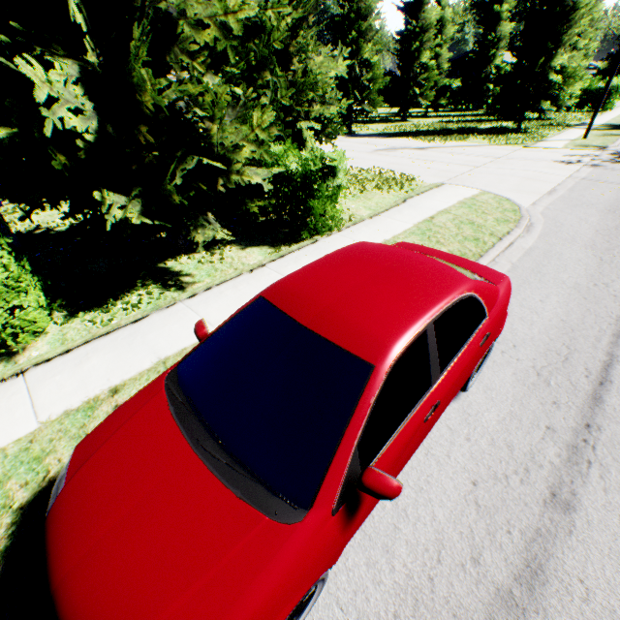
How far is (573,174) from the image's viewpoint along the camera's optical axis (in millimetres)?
11883

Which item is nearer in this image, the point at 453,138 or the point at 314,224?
the point at 314,224

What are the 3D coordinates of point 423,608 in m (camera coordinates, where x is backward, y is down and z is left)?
(-2.23, 2.15, -0.82)

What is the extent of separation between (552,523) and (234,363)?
300cm

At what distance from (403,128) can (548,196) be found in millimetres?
19290

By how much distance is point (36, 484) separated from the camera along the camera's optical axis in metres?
2.89

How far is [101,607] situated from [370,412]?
1.75 metres

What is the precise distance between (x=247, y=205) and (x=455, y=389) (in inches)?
223

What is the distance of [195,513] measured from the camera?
1803 millimetres

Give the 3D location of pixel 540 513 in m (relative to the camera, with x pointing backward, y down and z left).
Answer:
(-2.69, 1.77, -2.00)

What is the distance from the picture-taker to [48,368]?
13.5ft

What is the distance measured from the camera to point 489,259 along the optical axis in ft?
20.8

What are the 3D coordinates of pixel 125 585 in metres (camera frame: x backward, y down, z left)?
(-1.63, 1.45, 0.97)

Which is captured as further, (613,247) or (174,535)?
(613,247)

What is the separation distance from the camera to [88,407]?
3.58m

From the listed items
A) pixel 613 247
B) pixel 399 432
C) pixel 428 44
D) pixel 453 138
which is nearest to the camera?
pixel 399 432

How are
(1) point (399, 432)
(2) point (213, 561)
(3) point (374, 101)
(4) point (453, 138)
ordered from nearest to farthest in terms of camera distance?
(2) point (213, 561) → (1) point (399, 432) → (4) point (453, 138) → (3) point (374, 101)

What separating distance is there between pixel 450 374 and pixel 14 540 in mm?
3865

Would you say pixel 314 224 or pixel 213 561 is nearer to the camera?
pixel 213 561

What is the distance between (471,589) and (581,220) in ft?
30.9

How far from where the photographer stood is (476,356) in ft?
9.84

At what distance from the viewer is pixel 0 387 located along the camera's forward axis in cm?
387

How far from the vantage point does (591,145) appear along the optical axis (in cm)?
1645
